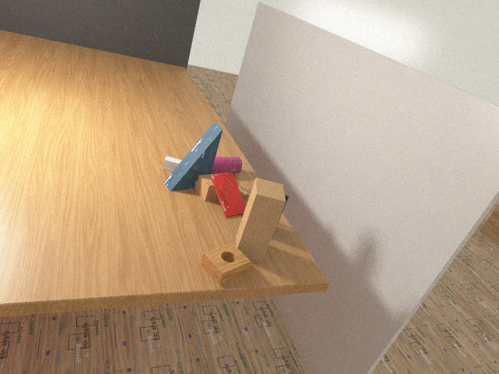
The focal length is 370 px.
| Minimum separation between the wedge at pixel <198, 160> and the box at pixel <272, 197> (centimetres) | 21.2 |
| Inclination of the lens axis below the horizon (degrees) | 28 |
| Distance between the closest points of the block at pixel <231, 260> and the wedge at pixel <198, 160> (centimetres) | 25.9 |
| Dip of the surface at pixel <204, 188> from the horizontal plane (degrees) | 90 |
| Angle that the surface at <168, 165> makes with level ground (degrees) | 89 |
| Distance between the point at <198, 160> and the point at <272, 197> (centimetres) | 29.9 |
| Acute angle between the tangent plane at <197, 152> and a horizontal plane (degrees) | 58 |
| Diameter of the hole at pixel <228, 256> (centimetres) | 3.2 |
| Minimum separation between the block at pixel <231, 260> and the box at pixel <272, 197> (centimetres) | 1.0 |
